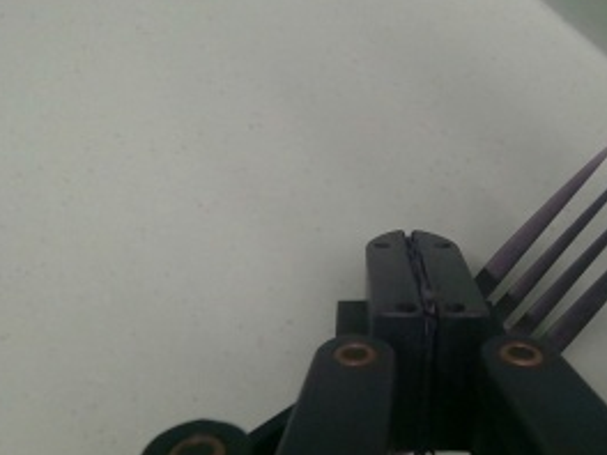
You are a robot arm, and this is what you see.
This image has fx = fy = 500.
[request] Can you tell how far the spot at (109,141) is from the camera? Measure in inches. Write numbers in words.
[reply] five inches
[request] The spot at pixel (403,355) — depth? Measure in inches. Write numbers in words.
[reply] three inches
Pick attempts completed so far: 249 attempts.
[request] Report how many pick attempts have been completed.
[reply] 249 attempts
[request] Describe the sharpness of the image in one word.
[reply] Soft
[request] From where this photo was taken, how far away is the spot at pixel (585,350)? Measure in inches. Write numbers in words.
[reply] four inches
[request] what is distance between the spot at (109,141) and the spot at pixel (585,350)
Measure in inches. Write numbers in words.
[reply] five inches
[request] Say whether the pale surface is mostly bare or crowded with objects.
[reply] The pale surface is mostly bare.
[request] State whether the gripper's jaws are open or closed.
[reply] The gripper's jaws are closed.
